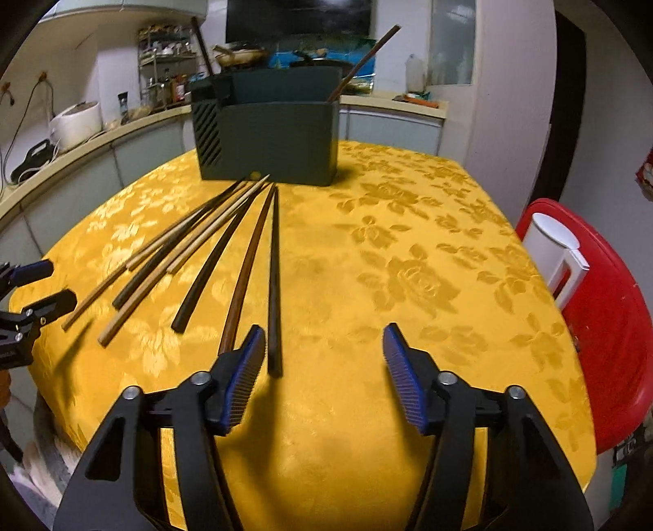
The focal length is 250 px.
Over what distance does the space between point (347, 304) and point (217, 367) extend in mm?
106

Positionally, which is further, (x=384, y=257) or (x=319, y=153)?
(x=319, y=153)

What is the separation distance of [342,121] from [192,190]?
0.789 meters

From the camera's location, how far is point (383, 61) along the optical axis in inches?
41.84

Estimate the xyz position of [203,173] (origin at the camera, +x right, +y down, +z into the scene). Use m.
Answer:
(-0.189, -0.148, 0.343)

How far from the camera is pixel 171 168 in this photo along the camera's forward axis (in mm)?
419

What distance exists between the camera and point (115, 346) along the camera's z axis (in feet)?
0.415

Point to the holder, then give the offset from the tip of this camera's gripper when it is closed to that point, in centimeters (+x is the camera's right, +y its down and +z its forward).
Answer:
(274, 135), offset (-6.5, -20.6, 15.7)

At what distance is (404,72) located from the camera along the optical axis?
3.574 ft

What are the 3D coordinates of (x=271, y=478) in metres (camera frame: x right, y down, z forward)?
(-0.025, 0.099, 0.085)

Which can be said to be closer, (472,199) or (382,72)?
(472,199)

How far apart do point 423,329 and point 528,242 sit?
0.453 meters

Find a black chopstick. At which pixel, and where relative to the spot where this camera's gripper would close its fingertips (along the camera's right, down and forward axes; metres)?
(274, 286), offset (-0.037, -0.023, 0.050)

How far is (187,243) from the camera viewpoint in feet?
0.709

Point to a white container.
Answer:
(555, 253)

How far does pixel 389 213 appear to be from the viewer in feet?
0.904

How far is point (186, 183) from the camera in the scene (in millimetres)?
344

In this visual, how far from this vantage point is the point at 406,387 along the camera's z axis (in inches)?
3.24

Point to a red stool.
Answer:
(604,311)

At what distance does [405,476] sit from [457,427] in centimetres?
6.6

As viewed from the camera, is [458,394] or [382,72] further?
[382,72]
